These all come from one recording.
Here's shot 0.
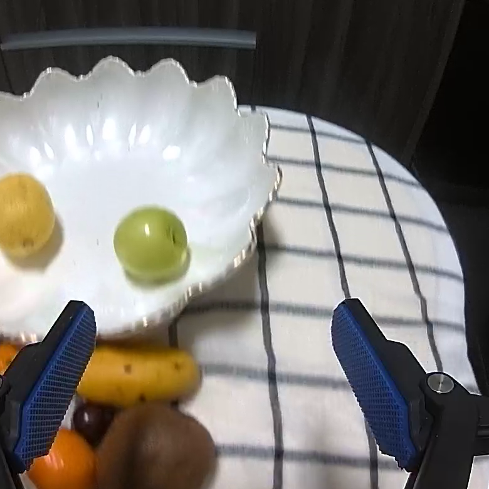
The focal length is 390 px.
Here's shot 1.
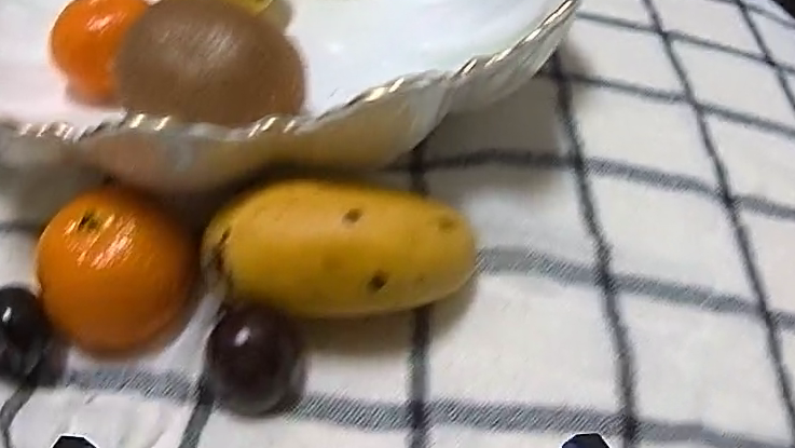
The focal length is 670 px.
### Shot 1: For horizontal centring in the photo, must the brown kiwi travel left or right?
right

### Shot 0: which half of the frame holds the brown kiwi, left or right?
left

